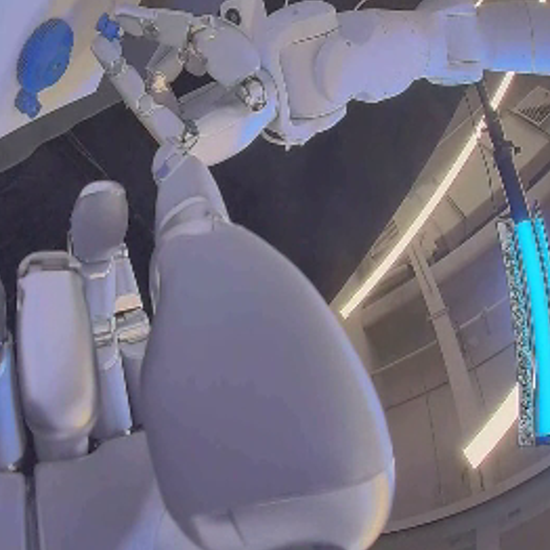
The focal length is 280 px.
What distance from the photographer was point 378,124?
3.114ft

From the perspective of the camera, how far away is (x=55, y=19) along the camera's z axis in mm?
143

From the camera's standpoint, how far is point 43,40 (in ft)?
0.449

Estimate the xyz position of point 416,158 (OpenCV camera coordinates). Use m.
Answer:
(0.566, -0.341, 1.032)

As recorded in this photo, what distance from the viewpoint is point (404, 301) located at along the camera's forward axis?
101.25 inches

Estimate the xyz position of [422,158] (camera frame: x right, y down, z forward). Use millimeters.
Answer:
(596, -343, 1036)

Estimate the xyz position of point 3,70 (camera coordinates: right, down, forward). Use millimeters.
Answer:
(-198, -131, 121)

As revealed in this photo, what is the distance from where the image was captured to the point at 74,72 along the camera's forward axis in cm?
22.6

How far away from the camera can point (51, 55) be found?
0.149 meters

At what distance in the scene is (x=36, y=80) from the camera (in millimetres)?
150

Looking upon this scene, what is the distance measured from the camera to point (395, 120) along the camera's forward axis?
37.51 inches

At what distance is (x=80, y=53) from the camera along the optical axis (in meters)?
0.213
